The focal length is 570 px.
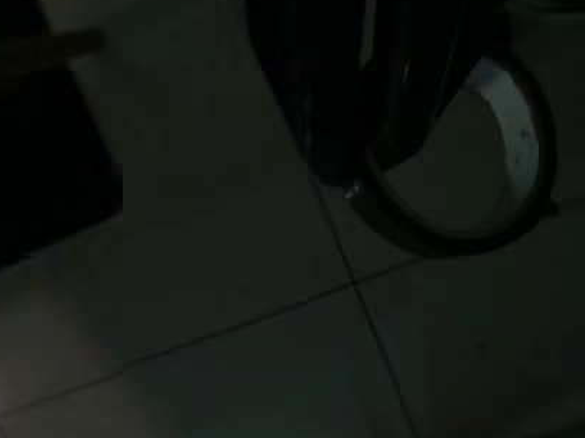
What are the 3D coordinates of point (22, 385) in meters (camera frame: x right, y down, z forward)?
(-0.433, 0.266, 0.912)

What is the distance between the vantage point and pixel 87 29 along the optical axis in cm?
77.1

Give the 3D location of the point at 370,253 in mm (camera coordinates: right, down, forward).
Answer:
(102, 46, 748)

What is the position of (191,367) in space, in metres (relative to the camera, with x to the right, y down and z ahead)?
(-0.150, 0.221, 0.844)

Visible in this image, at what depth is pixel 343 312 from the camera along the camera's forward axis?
77.5 centimetres

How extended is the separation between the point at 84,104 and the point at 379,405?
1.909 feet

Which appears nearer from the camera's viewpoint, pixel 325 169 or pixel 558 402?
pixel 325 169

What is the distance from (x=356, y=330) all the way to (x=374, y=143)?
0.709m

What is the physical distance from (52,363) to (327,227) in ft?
1.614

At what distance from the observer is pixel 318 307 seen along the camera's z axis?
0.780 meters

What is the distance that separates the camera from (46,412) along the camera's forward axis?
91.2 cm

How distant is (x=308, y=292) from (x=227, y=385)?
19.4cm

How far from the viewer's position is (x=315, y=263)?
76.8cm

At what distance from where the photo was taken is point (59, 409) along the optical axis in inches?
35.66

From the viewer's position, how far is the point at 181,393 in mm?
855

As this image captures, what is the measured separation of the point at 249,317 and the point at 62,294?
0.954 ft

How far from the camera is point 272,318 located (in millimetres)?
800

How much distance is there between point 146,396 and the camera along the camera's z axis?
868 millimetres

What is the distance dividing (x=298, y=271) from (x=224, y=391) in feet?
0.729

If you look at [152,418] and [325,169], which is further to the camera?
[152,418]
